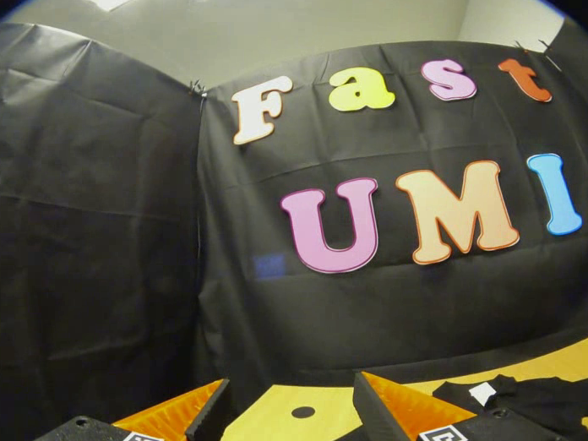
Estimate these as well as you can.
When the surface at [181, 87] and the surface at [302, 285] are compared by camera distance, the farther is the surface at [181, 87].
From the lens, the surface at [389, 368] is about 24.9 inches away.
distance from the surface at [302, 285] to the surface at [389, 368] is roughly 15.6 inches
